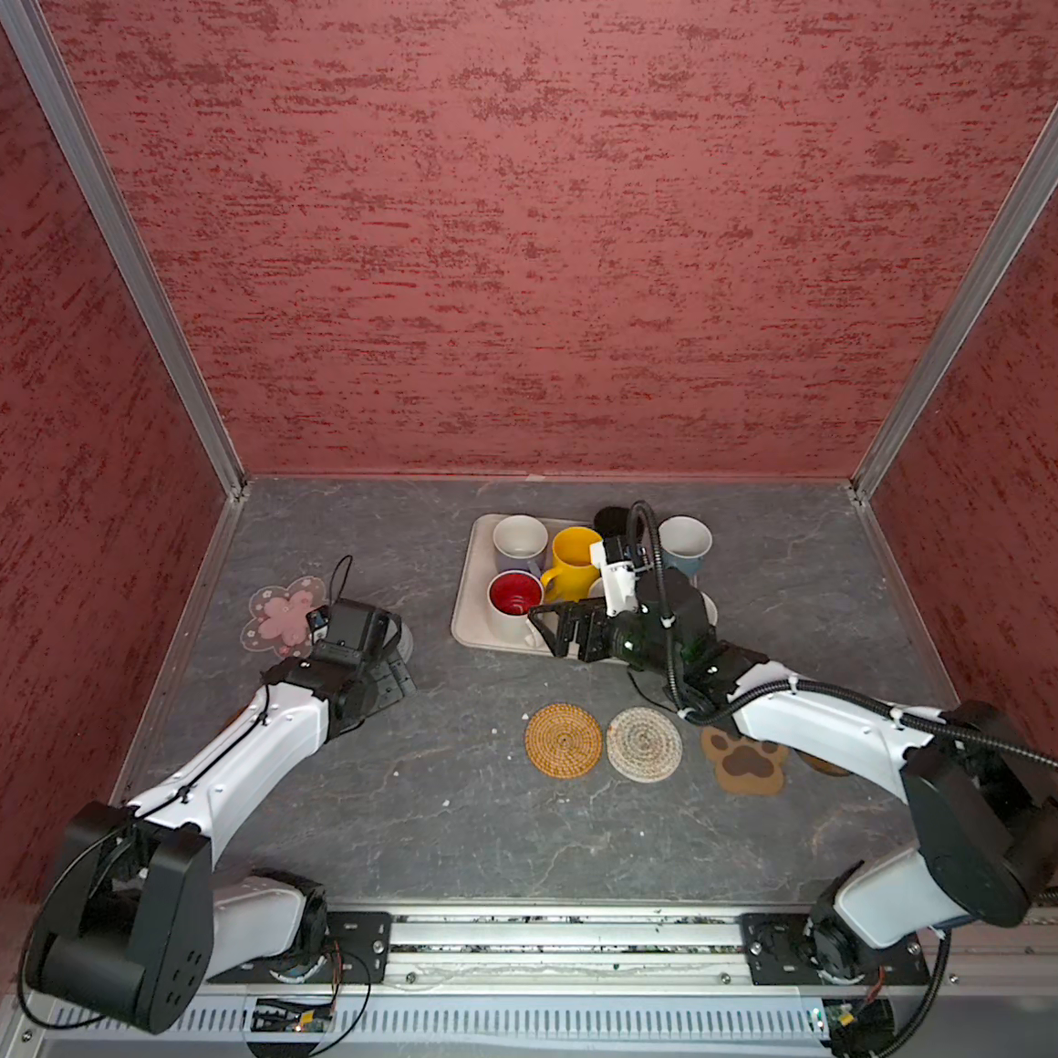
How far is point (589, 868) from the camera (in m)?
0.819
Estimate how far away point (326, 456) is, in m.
1.238
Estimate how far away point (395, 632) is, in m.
0.754
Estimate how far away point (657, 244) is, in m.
0.909
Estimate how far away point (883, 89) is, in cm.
77.3
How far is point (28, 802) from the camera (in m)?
0.767
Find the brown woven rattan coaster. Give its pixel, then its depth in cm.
(564, 741), 91.8 cm
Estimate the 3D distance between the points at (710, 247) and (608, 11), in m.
0.308
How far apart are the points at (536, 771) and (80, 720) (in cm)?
59.6
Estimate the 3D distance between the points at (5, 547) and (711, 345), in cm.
97.1
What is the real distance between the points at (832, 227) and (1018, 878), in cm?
80.0
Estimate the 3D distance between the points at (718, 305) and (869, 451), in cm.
44.8
